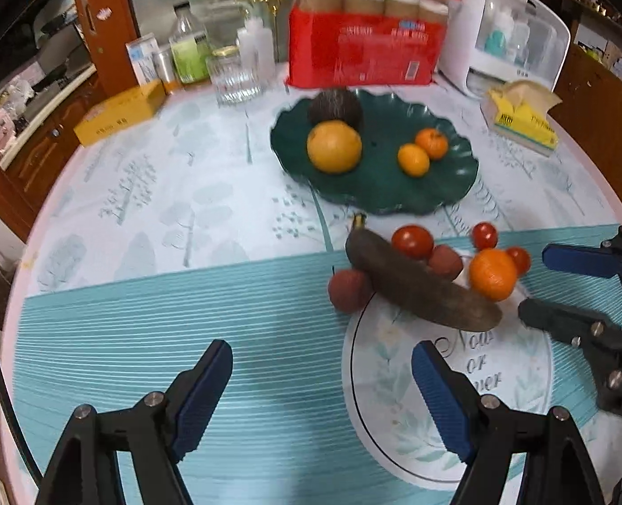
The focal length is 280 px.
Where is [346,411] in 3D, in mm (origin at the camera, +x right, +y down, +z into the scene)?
(24, 107, 162)

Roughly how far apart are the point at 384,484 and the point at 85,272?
342 mm

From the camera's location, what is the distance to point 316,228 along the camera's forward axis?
244 millimetres

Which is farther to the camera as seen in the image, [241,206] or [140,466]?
[241,206]

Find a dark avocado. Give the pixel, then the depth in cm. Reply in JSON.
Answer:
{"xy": [335, 109], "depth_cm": 26.7}

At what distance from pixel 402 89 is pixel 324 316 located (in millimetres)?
441

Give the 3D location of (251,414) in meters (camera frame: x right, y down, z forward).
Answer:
(-0.042, 0.110, 0.161)

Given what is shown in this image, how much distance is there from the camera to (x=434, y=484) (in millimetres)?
126

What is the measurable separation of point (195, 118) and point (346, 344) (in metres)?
0.392

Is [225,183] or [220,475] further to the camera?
[225,183]

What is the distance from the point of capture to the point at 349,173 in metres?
0.275

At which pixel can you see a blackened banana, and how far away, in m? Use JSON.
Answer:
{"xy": [418, 287], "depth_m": 0.178}

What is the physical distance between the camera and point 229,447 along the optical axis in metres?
0.147

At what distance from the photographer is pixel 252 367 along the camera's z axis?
0.180 m

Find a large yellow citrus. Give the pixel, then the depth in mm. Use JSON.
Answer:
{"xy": [334, 147], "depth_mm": 241}

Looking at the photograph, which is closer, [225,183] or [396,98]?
[225,183]

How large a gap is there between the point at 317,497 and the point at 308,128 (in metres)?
0.365

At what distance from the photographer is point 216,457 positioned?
0.143 m

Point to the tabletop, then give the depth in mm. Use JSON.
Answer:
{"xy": [141, 220], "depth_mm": 258}

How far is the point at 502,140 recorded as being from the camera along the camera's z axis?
34.4 centimetres

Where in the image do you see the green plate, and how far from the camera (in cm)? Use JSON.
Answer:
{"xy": [427, 198], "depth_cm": 24.4}

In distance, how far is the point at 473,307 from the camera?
170 mm
